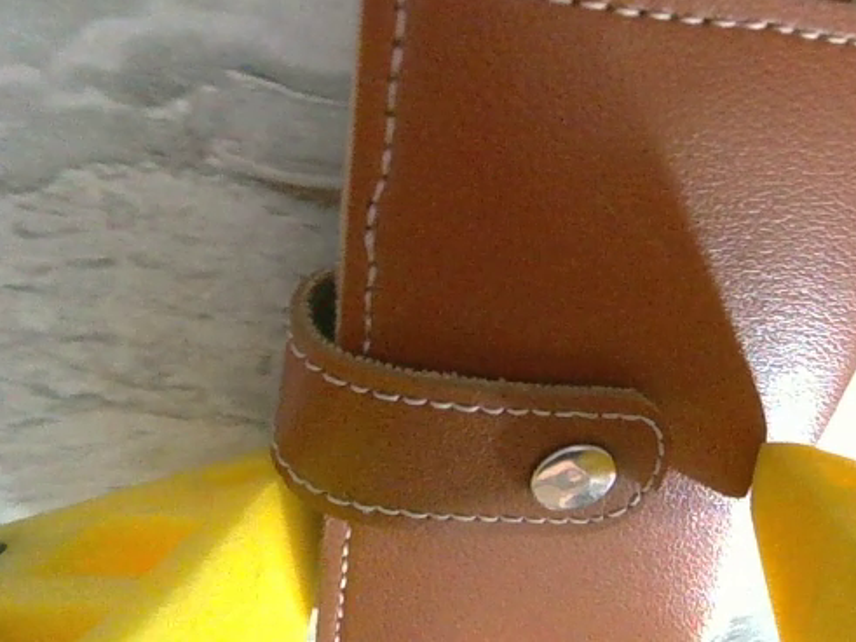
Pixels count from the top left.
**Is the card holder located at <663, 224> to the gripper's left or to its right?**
Right.

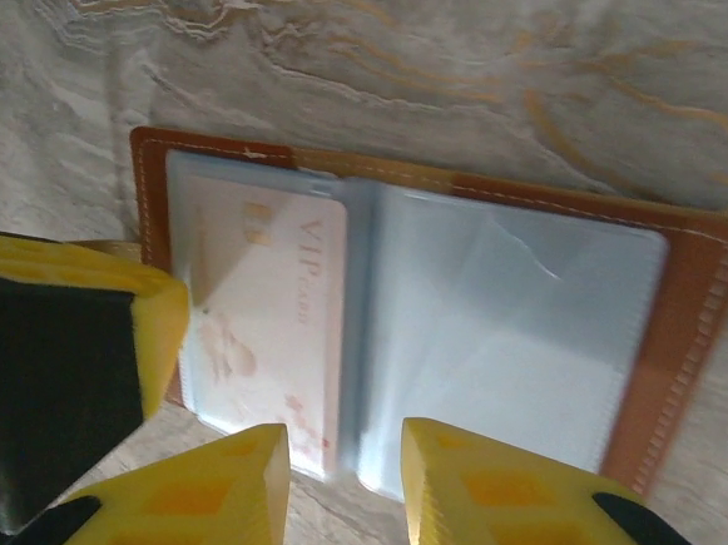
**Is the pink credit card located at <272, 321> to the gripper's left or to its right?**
Left.

